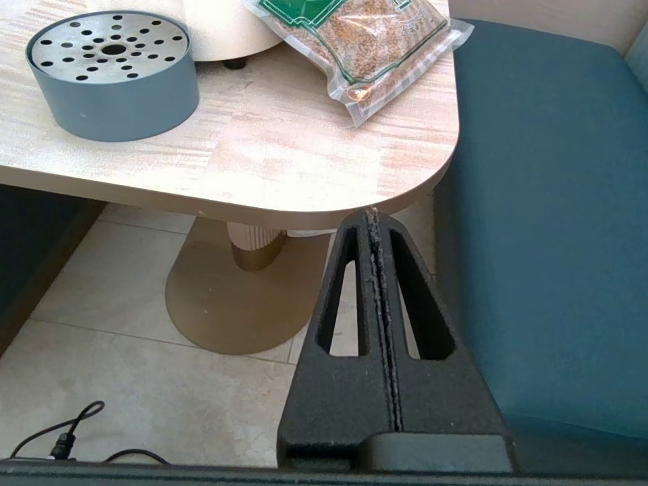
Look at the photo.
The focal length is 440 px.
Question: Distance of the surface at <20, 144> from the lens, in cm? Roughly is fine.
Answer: The surface at <20, 144> sits about 34 cm away.

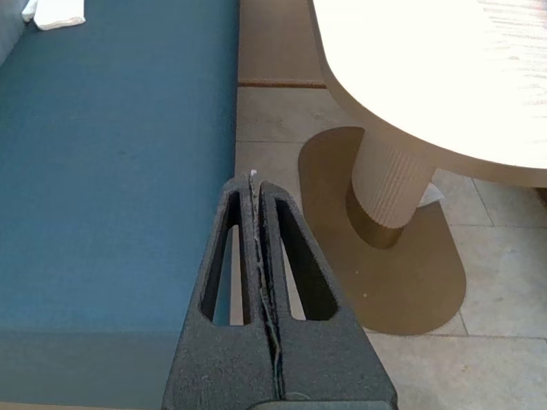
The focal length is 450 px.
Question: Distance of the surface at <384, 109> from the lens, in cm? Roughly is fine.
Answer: The surface at <384, 109> sits about 39 cm away.

